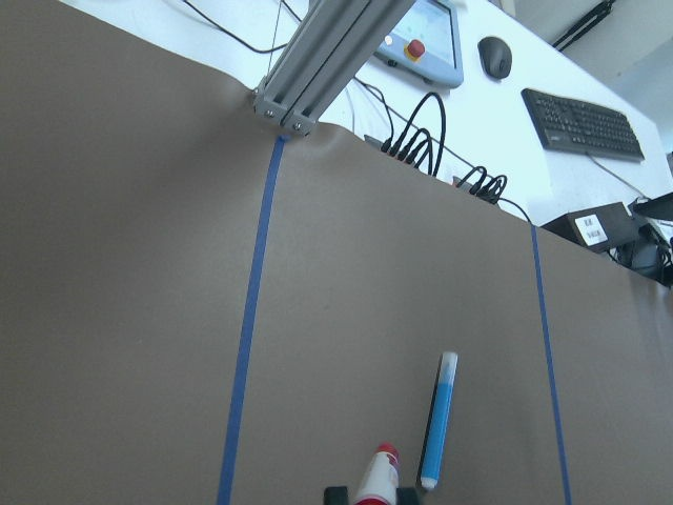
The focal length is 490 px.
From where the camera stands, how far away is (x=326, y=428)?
1.365 ft

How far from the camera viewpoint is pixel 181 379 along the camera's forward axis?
370 mm

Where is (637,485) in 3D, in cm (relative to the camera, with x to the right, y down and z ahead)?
(37.7, 28.9, 60.7)

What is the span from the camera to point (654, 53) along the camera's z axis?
1.96 m

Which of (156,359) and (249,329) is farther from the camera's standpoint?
(249,329)

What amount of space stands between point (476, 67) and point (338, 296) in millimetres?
744

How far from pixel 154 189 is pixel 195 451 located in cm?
21.5

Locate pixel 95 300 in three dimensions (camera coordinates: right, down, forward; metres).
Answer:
(-0.178, 0.034, 0.359)

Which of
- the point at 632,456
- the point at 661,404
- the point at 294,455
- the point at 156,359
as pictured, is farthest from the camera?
the point at 661,404

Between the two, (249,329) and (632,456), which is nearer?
(249,329)

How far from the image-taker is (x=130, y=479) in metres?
0.33

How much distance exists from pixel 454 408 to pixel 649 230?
2.552 feet

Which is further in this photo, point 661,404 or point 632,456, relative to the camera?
point 661,404

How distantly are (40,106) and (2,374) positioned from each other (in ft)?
0.70

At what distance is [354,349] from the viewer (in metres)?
0.46

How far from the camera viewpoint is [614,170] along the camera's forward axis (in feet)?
3.87

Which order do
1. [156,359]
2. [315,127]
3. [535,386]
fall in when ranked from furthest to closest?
[535,386] → [315,127] → [156,359]

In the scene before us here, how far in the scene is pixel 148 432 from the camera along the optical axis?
34.4 cm

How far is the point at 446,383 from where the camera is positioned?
0.49m

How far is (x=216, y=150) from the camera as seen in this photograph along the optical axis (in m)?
0.47

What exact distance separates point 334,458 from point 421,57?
0.70 metres

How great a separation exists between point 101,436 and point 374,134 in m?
0.58

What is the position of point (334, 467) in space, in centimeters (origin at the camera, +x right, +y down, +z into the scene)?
(-0.1, 17.8, 40.7)
